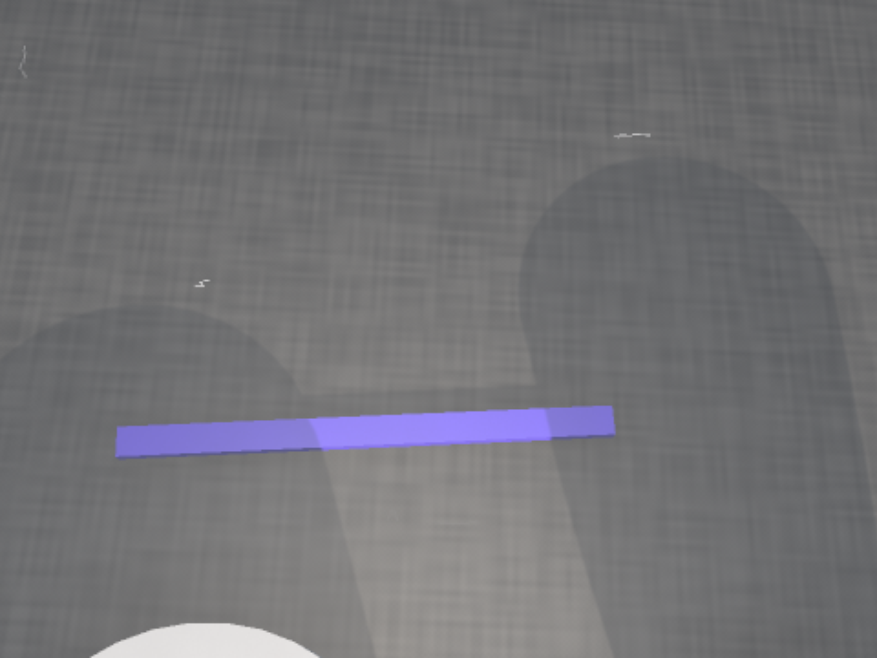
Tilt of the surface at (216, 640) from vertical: 90 deg
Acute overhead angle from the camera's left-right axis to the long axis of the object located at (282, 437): 3 deg
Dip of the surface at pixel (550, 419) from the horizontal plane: 0 deg
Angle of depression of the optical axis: 70 deg
